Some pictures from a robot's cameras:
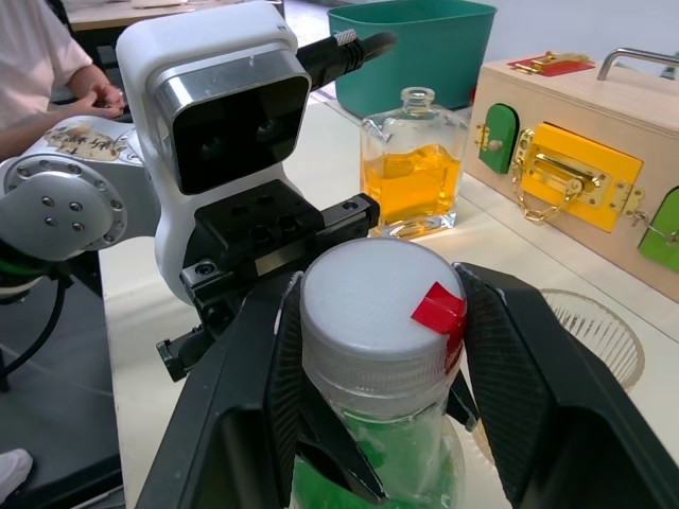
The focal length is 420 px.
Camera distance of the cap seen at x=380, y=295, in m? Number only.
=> 0.090
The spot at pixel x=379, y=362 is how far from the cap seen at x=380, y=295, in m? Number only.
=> 0.015
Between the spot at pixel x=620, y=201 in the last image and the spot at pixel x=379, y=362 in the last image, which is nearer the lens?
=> spot at pixel x=379, y=362 in the last image
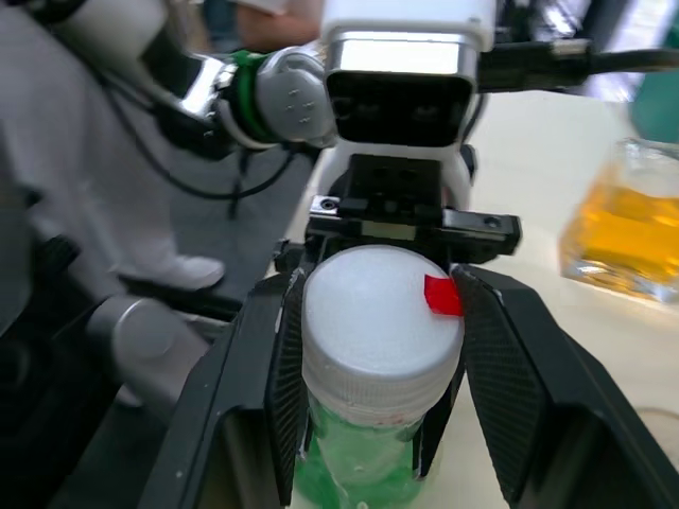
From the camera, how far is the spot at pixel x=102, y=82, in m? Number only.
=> 0.299
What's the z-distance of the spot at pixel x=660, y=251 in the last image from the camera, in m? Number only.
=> 0.325
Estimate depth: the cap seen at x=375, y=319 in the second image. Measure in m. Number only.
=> 0.095
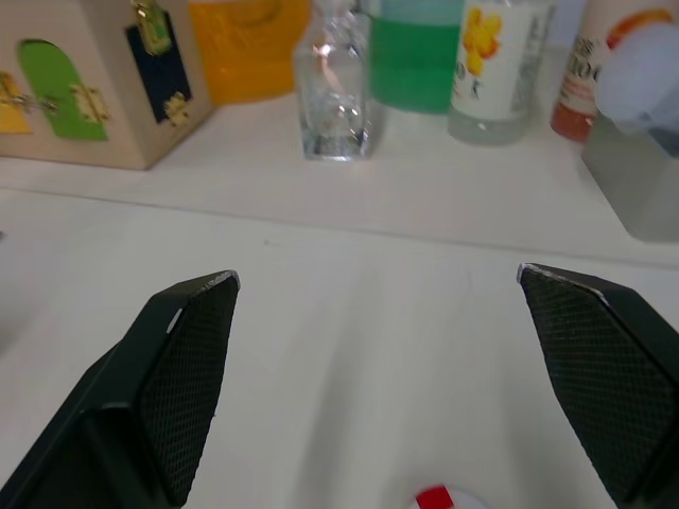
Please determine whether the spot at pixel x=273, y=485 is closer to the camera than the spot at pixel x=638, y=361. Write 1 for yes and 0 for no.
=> 0
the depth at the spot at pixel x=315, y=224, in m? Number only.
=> 0.272
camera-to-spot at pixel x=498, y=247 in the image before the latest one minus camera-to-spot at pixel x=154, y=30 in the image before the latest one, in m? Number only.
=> -0.133
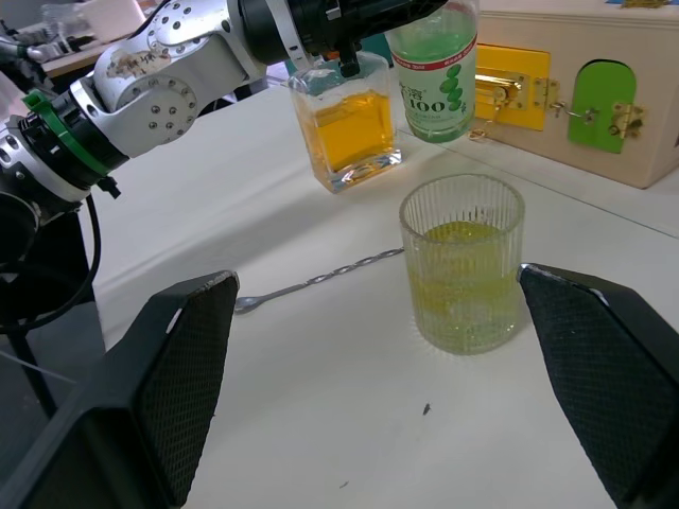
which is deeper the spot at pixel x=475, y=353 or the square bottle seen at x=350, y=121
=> square bottle seen at x=350, y=121
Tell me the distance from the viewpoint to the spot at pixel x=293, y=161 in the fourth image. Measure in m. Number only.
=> 0.525
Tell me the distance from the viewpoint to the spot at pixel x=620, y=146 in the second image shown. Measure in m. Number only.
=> 0.327
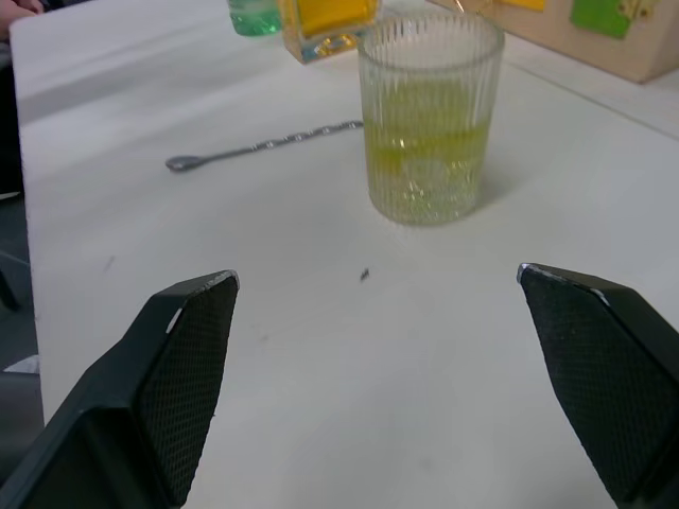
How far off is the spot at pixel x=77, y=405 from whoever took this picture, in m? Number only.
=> 0.056
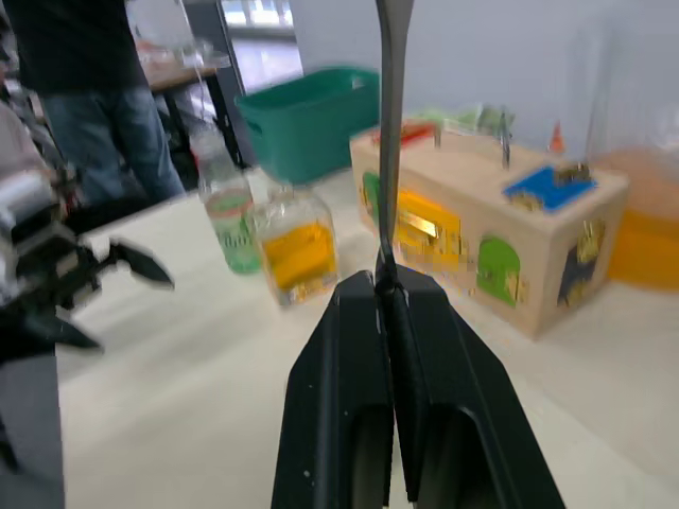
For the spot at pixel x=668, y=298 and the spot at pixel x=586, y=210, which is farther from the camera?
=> spot at pixel x=668, y=298
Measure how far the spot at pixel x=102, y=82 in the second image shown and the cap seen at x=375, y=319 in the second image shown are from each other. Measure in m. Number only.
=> 0.306
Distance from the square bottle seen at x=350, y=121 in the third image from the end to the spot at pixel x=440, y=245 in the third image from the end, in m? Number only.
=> 0.241
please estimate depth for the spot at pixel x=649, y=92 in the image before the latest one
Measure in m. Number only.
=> 0.300
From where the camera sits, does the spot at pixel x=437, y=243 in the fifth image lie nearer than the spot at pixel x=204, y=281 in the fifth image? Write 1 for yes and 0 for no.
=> 0
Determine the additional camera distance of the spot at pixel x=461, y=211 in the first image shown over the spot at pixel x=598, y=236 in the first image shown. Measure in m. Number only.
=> 0.085
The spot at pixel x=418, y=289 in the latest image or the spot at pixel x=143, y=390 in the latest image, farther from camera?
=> spot at pixel x=143, y=390 in the latest image
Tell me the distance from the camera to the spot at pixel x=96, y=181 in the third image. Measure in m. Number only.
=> 0.327
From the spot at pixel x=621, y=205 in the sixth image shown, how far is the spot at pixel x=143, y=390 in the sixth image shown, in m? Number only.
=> 0.511
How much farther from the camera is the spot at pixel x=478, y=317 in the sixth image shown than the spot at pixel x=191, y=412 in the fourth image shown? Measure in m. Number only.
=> 0.364
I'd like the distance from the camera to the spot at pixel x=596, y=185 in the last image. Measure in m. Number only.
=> 0.378
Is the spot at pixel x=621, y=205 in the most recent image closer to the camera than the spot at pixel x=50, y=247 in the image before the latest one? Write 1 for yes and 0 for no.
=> 0
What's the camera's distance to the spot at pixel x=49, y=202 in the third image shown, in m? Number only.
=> 0.309
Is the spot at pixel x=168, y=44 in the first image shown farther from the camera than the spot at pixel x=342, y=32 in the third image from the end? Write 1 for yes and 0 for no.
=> 0
